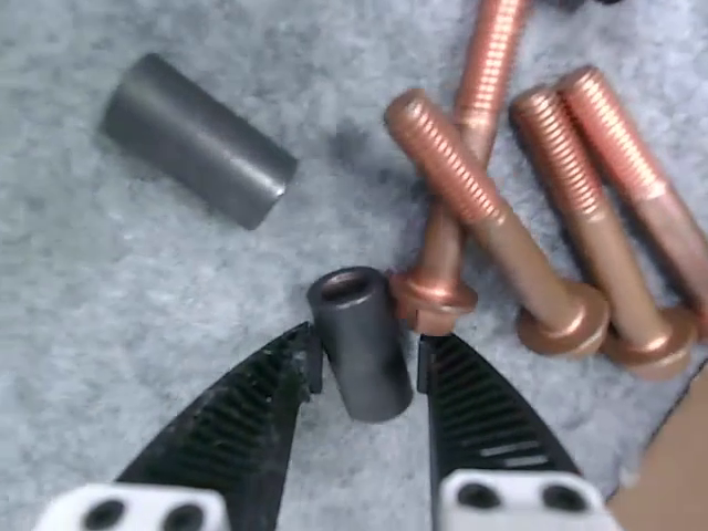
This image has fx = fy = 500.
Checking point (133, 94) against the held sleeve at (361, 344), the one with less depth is point (133, 94).
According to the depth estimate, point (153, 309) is 4.8 in from the camera.
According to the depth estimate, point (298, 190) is 4.6 in from the camera.
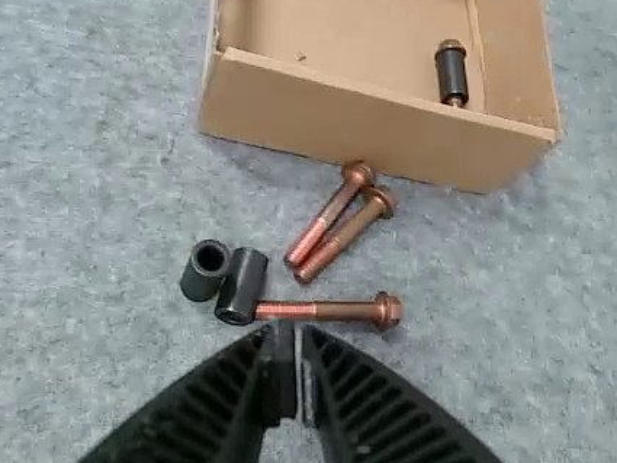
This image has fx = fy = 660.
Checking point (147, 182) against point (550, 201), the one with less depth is point (147, 182).
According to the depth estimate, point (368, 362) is 4.7 in from the camera.
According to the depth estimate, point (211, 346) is 11.4 in from the camera.
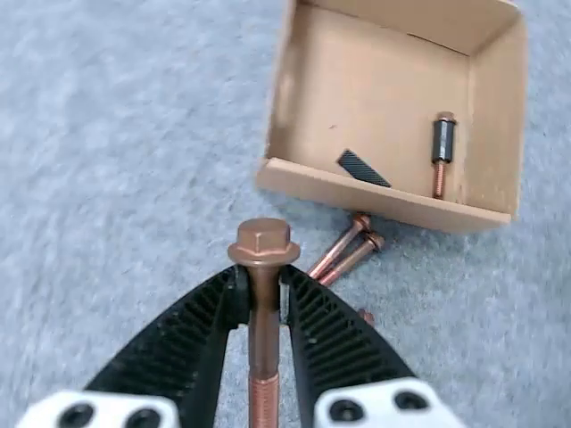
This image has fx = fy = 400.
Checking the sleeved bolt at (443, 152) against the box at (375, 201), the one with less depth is the box.
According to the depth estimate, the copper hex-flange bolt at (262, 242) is 5.0 in from the camera.
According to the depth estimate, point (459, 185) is 13.7 in from the camera.
